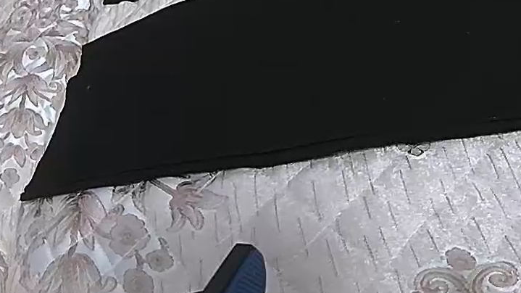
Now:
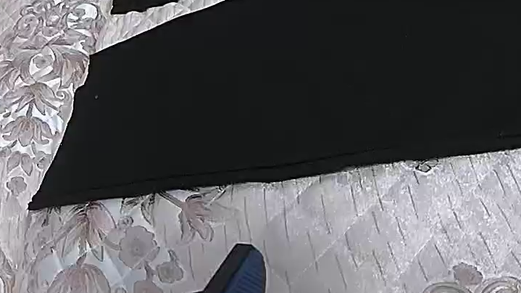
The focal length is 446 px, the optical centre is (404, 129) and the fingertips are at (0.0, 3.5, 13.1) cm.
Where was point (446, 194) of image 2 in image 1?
[438, 178]
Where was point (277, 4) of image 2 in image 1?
out of view
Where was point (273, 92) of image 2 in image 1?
[265, 78]
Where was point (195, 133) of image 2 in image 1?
[186, 120]
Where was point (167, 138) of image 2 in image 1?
[158, 125]
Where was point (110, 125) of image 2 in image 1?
[103, 115]
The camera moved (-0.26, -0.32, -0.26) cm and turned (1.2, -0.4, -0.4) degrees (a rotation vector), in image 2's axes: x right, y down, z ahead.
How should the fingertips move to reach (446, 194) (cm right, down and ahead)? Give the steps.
Match in image 1: (438, 178)
Lens distortion: small
Without the rotation = (438, 178) rotated by (-1.2, 0.4, 0.4) degrees = (441, 188)
Parallax in y = 188 - 194 = -6 px, too small to triangulate
Estimated depth ≈ 20.5 cm
Right of the camera = (x - centre x) · depth / focal length = (446 - 404) · 20.5 / 446 = 1.9 cm
Down from the camera = (y - centre y) · depth / focal length = (194 - 129) · 20.5 / 446 = 3.0 cm
Offset = (right, down, depth) - fingertips = (1.9, 3.0, 20.5) - (0.0, 3.5, 13.1) = (1.9, -0.5, 7.4) cm
Between the fingers? no
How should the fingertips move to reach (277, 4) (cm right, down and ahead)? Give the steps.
Match in image 1: out of view, so can't triangulate
Estimated depth ≈ 30.4 cm
Right of the camera ≈ -9.2 cm
Down from the camera ≈ -9.0 cm
Offset = (right, down, depth) - fingertips = (-9.2, -9.0, 30.4) - (0.0, 3.5, 13.1) = (-9.2, -12.5, 17.3) cm
Between the fingers? no
